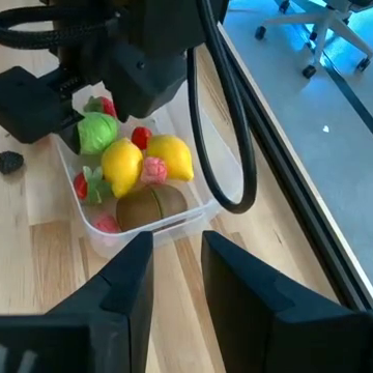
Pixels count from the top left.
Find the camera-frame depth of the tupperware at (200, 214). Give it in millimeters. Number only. 301
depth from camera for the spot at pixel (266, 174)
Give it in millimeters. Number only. 400
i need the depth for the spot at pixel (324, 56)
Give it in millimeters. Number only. 2060
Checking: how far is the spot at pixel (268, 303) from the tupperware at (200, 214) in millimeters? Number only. 237
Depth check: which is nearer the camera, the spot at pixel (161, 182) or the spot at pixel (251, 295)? spot at pixel (251, 295)
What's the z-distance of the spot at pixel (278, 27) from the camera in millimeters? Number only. 2129
